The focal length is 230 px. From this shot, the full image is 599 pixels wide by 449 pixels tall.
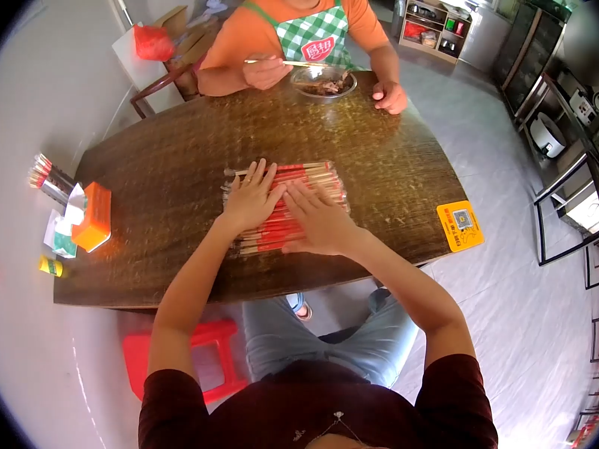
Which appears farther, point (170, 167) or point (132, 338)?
point (132, 338)

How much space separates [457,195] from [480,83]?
265.8 cm

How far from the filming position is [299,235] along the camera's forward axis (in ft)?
1.29

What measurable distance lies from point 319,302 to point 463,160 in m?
1.29

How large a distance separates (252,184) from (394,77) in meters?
0.49

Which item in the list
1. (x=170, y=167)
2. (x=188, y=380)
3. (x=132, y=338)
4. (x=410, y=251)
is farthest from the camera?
(x=132, y=338)

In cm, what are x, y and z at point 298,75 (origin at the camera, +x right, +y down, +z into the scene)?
(-0.6, -39.5, 51.8)

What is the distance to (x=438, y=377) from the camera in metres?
0.21

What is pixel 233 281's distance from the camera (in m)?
0.38

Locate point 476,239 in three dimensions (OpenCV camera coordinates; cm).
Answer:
(36.1, 3.2, 36.8)

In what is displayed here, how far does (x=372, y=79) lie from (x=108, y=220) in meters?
0.84

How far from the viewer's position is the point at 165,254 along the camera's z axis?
1.313 ft

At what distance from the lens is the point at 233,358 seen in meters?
0.82

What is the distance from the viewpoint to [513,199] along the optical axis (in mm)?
1065

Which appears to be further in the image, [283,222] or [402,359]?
[402,359]

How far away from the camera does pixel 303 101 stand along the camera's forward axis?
1.763 feet

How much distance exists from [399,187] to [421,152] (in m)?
0.13

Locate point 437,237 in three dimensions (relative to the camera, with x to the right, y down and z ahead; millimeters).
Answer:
(256, 26, 373)

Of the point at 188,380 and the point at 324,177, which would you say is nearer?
the point at 188,380

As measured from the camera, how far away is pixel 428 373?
221 mm

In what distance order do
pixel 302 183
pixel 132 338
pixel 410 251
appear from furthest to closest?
pixel 132 338, pixel 302 183, pixel 410 251

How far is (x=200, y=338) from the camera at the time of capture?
83.0cm

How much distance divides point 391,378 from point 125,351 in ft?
2.89
